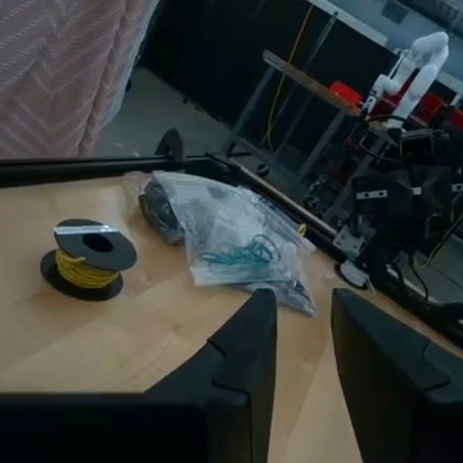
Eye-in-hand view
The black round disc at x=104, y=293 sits 10.8 in from the gripper's fingertips.
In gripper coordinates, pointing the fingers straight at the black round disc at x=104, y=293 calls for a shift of 5.7 in to the left and 4.2 in down.
